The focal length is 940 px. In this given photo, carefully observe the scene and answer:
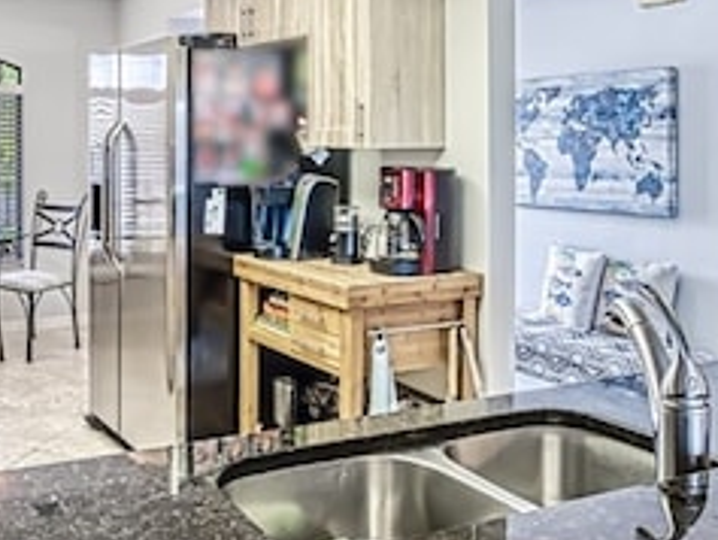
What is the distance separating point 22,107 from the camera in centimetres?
628

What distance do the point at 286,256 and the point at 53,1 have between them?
3.34 meters

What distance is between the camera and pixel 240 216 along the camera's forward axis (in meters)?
4.40

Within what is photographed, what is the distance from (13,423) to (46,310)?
212 cm

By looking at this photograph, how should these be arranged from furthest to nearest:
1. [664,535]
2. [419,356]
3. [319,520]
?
[419,356] > [319,520] > [664,535]

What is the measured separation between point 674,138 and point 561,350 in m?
1.36

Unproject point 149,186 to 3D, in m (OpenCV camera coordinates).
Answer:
(-0.96, -0.38, 4.22)

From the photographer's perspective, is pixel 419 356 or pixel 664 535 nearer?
pixel 664 535

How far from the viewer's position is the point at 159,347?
13.5 feet

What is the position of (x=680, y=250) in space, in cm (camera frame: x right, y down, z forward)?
(172, -14, 570)

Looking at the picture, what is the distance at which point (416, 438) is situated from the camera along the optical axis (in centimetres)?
179

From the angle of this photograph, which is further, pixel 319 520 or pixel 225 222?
pixel 225 222

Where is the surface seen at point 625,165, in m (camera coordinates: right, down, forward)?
(1.50, -0.63, 5.88)

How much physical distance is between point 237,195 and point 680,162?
2647 mm

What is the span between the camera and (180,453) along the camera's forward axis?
1582 millimetres

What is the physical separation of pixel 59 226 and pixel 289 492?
5161 mm

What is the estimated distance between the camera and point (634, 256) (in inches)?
235

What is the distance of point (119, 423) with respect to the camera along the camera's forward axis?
4462 mm

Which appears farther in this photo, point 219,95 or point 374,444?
point 219,95

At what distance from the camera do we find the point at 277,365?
4122 mm

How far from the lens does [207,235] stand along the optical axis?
4117 millimetres

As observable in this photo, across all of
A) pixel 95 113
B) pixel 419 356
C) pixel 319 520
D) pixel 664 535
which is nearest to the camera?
pixel 664 535

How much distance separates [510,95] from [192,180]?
52.7 inches
